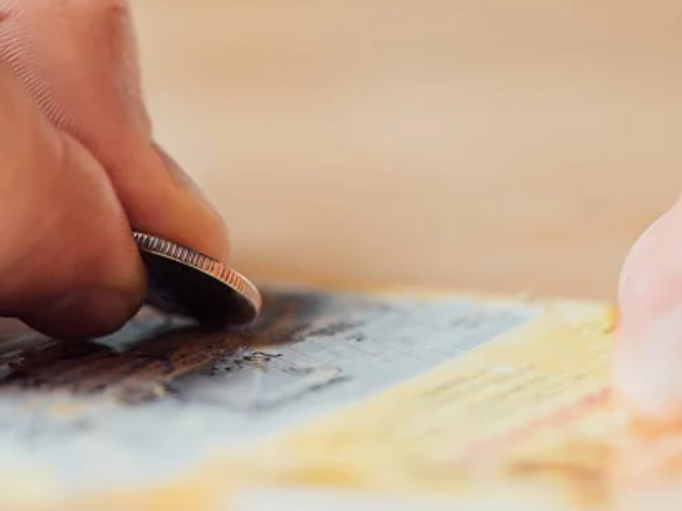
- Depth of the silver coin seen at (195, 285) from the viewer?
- 0.278m
